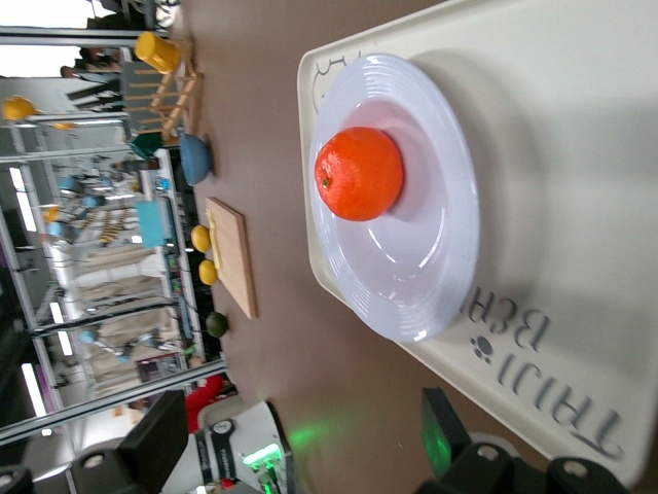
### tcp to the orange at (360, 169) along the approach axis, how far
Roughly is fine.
6 in

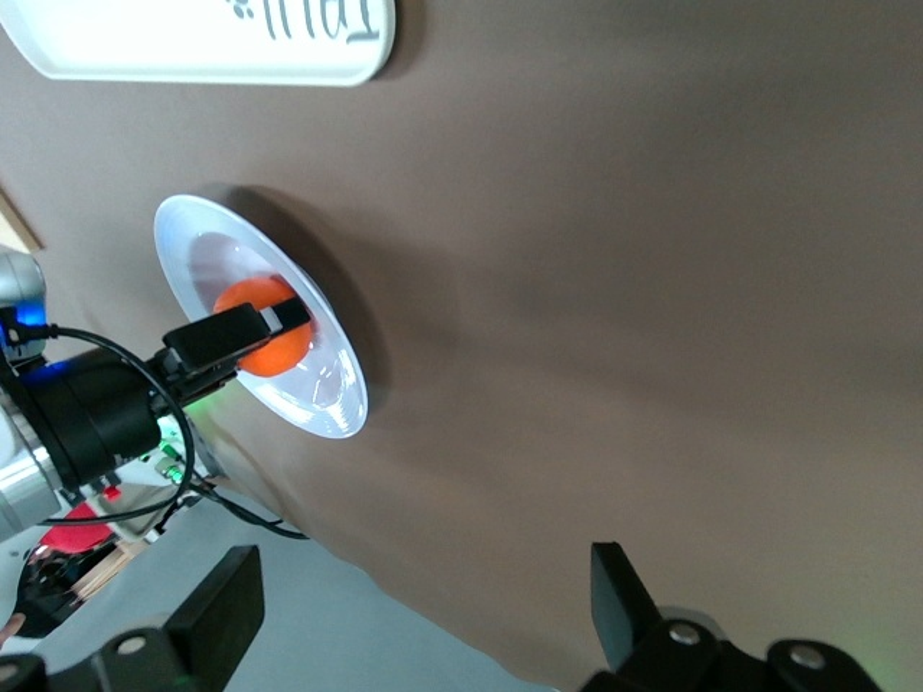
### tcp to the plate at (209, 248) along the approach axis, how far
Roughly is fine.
11 in

